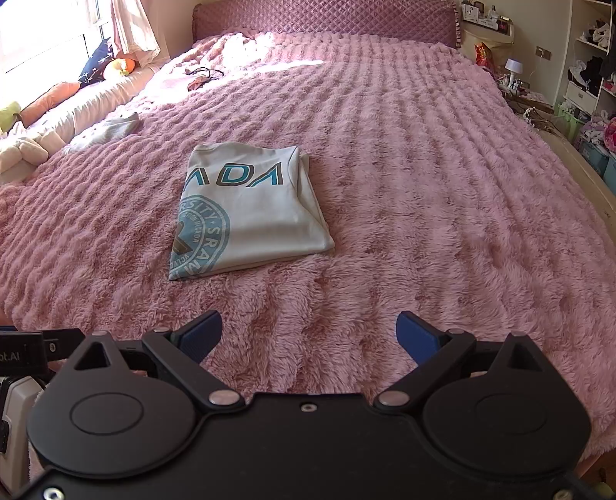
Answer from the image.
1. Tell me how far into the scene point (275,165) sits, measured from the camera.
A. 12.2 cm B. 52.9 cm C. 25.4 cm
B
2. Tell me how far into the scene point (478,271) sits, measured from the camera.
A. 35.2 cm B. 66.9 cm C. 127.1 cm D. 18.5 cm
A
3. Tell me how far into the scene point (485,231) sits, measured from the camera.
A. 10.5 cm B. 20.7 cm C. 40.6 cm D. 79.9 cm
C
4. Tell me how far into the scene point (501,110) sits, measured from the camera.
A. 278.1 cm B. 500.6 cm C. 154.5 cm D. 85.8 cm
D
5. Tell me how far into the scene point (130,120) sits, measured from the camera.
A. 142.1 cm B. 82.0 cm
B
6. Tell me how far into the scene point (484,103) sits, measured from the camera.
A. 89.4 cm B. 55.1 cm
A
